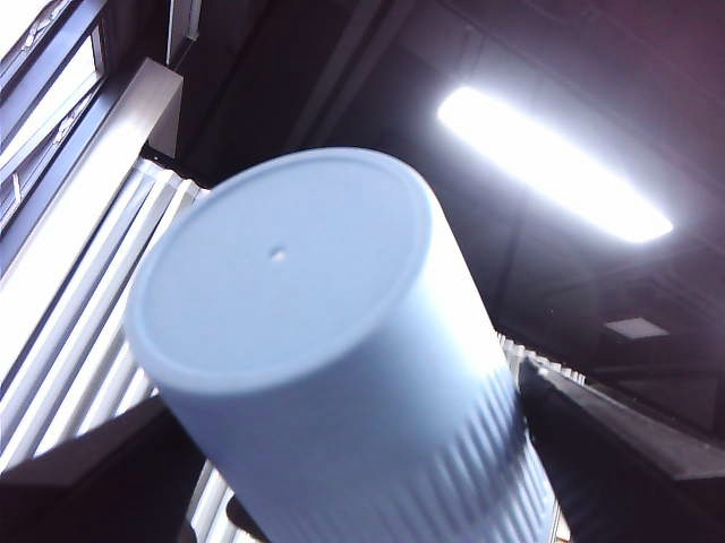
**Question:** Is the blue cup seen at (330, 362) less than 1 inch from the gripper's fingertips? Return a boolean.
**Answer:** false

